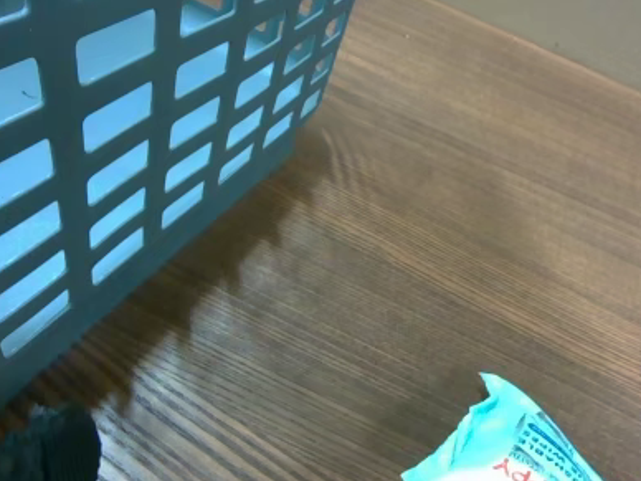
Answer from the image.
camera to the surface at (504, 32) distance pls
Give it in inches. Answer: 21.9
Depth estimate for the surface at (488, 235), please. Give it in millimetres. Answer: 335
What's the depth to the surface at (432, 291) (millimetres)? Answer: 295
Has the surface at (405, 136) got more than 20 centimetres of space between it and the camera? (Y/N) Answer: Y
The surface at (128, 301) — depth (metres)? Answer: 0.260
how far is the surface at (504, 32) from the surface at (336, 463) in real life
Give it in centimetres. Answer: 49.8
